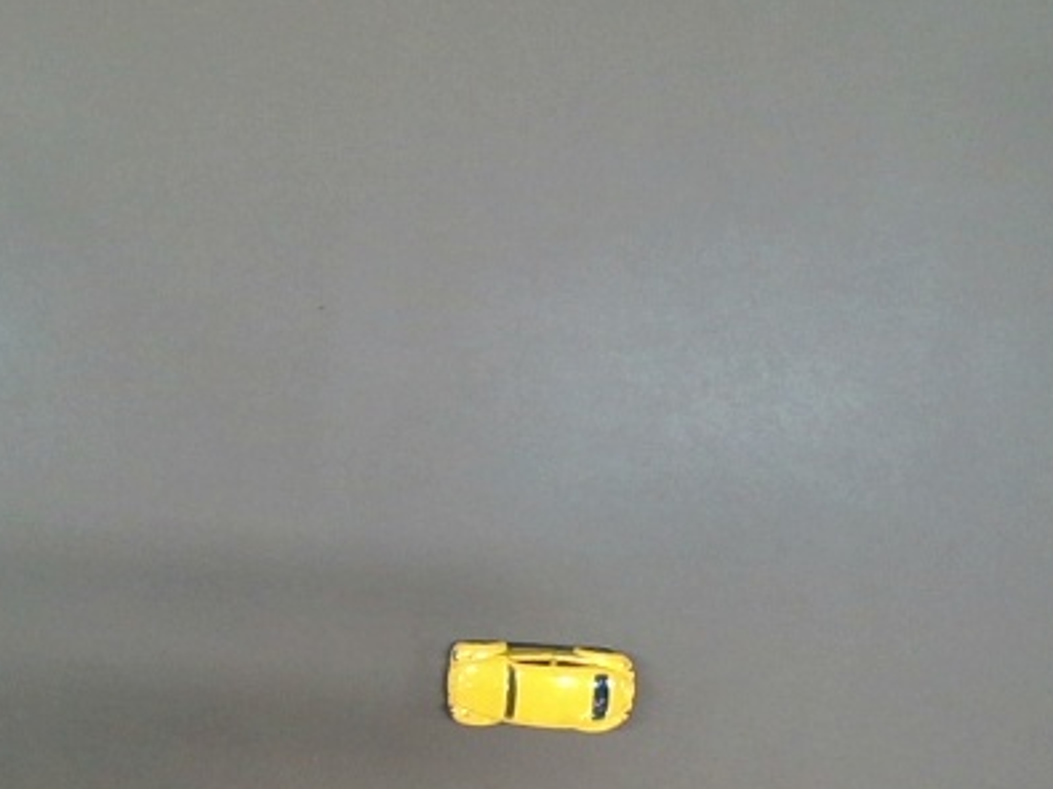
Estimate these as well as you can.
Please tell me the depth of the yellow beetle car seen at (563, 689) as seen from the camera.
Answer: I'd estimate 57.5 cm.
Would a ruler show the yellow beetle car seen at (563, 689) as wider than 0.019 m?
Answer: yes
